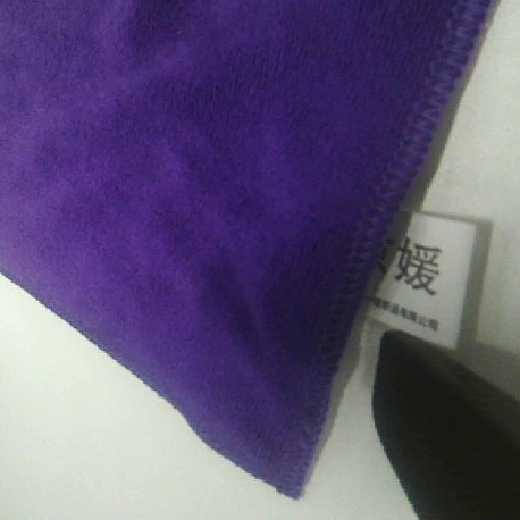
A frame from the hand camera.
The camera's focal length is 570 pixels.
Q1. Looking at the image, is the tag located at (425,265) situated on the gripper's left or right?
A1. right

